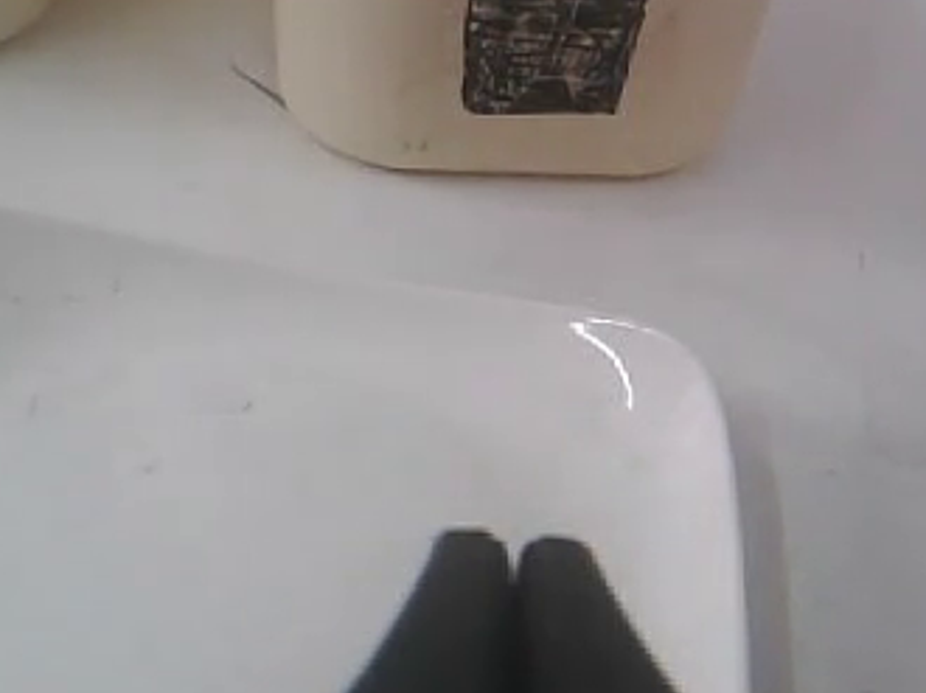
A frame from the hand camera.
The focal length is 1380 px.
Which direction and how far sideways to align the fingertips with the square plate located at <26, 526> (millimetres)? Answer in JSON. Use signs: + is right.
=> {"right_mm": -106}
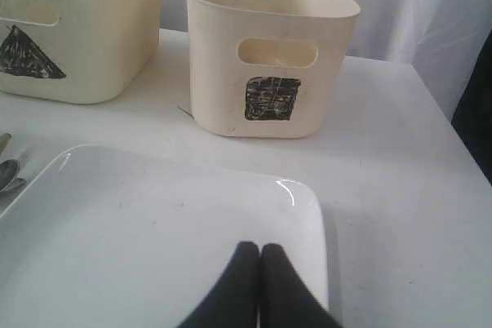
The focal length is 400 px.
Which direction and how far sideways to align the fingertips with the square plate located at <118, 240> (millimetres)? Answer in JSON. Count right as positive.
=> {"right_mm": -106}
